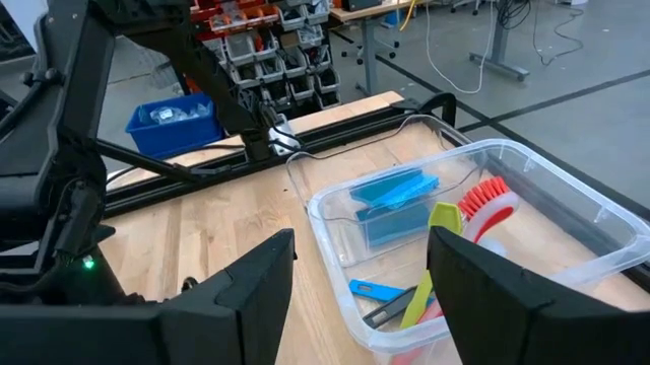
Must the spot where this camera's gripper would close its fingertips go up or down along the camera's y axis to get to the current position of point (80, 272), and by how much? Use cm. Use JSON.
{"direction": "down", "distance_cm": 4.8}

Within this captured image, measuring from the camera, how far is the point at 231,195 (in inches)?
25.03

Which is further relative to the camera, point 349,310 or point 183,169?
point 183,169

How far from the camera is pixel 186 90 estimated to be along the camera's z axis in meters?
2.580

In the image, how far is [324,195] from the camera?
365 mm

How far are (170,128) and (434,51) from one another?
279.4cm

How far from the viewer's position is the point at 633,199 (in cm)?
154.9

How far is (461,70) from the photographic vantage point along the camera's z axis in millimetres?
3013

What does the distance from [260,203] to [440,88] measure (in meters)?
2.578

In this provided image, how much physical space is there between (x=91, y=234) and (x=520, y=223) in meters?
0.515

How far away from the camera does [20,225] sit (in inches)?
8.87

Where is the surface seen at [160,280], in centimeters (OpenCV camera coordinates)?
(-25.1, 14.6, 49.5)

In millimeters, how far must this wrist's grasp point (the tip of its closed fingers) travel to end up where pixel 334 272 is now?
182

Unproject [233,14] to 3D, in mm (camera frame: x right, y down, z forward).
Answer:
(-583, -1062, 2036)

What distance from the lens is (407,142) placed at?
26.93 inches

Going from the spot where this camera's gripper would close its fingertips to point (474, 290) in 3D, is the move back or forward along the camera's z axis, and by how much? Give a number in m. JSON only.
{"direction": "back", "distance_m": 0.032}

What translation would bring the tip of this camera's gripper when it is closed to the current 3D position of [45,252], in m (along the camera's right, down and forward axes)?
(-0.197, 0.027, 0.106)

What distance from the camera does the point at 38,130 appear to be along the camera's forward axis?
0.242 m

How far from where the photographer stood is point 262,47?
213.3cm

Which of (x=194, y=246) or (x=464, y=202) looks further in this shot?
(x=194, y=246)

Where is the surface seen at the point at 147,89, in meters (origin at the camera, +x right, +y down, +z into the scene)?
(-2.108, -1.121, 3.846)

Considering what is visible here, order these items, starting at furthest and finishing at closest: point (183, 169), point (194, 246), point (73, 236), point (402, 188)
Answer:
point (183, 169), point (194, 246), point (402, 188), point (73, 236)

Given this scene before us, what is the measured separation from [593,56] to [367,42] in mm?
2005

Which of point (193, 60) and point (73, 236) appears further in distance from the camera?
point (193, 60)

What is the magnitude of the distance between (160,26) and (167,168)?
32.0cm

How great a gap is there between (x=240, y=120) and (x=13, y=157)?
0.375m

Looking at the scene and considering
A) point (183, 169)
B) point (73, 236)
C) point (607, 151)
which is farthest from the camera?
point (607, 151)
